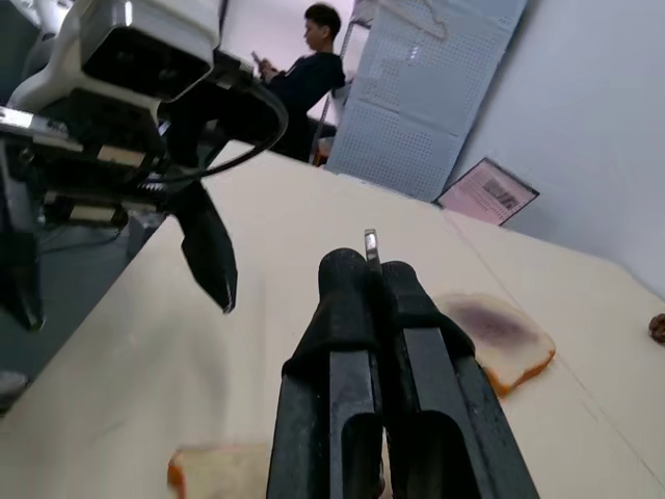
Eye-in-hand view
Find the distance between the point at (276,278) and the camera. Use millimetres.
352
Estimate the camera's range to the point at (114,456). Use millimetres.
178
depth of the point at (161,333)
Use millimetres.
252
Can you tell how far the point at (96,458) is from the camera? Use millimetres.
175
